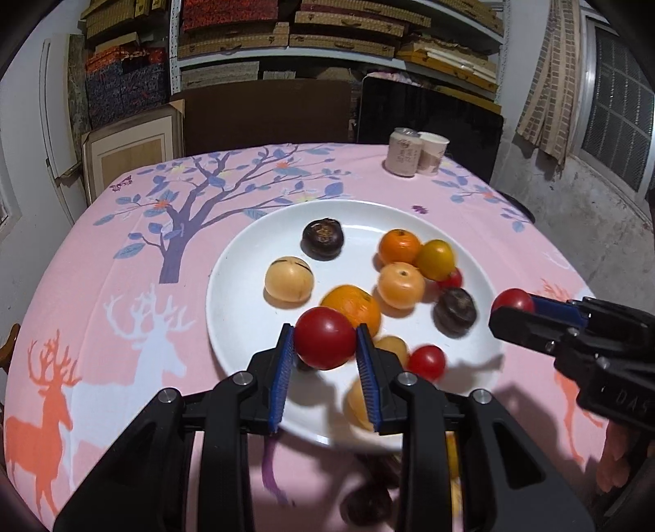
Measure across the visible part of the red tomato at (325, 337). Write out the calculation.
Physical size ≈ 3.0 cm
Opposite edges: (325, 307), (325, 369)
Apparent size = 369 - 307 = 62 px
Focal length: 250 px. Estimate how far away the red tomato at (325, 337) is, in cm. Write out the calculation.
Distance = focal length × physical size / apparent size = 250 × 3.0 / 62 = 12.1 cm
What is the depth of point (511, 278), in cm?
27.1
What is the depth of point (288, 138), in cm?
112.8
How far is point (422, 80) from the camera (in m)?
1.080
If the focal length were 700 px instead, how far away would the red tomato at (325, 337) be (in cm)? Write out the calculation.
Distance = focal length × physical size / apparent size = 700 × 3.0 / 62 = 33.9 cm
